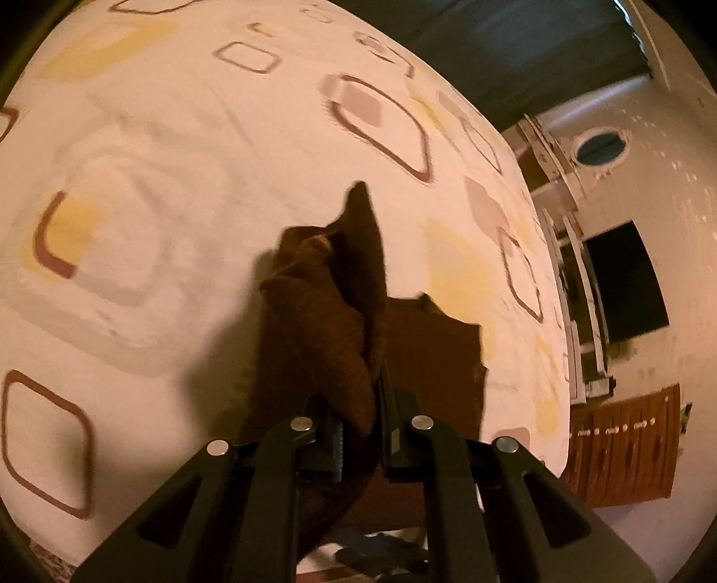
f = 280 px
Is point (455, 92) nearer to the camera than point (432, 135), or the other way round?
point (432, 135)
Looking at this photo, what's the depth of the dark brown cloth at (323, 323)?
roughly 106 millimetres
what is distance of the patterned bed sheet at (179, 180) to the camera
roughly 186 millimetres
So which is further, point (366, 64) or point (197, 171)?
point (366, 64)
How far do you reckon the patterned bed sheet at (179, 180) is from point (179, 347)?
roughly 146 millimetres
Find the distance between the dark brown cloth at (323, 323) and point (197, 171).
roughly 208 millimetres
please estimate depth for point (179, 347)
roughly 156 millimetres
